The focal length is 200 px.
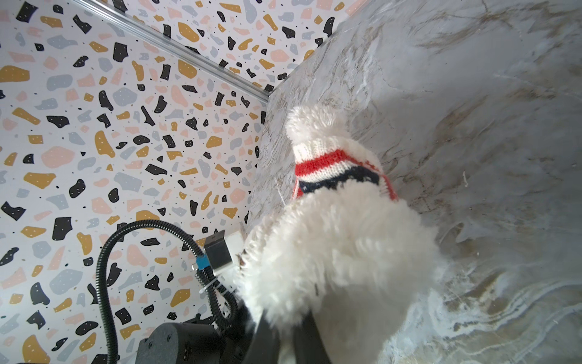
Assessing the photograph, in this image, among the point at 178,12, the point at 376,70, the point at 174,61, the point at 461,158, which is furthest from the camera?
the point at 174,61

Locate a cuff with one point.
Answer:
[314, 158]

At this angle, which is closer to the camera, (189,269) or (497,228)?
(497,228)

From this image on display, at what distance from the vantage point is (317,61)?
0.576 meters

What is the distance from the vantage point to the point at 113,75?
0.630 meters

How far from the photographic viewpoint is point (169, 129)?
2.288 ft

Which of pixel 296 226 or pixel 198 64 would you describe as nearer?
pixel 296 226

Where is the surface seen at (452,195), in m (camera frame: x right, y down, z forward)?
(0.197, 0.017, 0.243)

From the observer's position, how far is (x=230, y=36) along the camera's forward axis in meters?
0.644

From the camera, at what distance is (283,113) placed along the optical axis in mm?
682

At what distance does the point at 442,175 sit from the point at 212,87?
77.9 centimetres

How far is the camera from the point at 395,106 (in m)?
0.335

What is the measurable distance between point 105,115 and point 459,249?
86.6 cm

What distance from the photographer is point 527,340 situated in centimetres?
17.6

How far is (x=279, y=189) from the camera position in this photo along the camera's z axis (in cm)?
59.3

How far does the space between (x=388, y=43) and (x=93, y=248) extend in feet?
2.813

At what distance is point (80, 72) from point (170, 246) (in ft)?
1.793

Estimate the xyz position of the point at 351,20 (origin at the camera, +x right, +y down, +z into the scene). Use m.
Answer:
(0.157, -0.356, 0.489)
